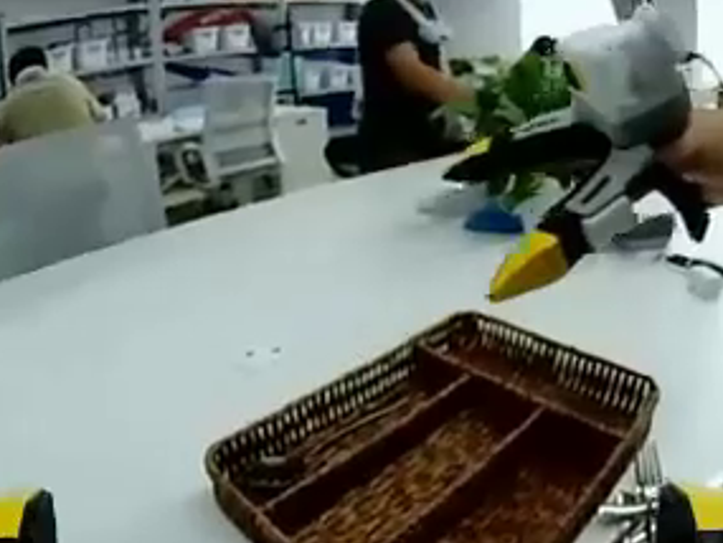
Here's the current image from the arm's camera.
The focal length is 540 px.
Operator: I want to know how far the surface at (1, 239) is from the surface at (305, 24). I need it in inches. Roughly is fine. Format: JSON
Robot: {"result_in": 212}
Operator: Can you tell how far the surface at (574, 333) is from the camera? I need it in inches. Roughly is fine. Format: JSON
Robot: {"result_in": 26}
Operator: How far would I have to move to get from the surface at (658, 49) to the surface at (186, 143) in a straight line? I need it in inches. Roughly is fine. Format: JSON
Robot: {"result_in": 129}
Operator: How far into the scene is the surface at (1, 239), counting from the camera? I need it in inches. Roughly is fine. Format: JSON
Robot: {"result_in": 37}
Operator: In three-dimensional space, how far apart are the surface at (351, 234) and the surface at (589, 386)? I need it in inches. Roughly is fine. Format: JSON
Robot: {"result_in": 24}
